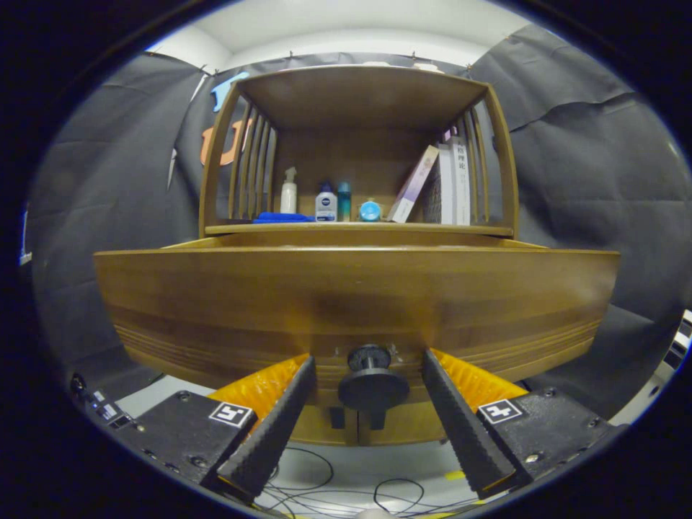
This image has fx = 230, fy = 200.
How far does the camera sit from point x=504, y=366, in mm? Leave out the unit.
140
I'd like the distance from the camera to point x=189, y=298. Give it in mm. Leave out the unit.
134
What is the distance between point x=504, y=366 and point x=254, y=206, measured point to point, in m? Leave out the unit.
0.604
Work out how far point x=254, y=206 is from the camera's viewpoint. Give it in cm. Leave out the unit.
54.5
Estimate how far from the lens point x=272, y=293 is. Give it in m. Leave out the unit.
0.129
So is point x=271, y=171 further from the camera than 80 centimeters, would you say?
No
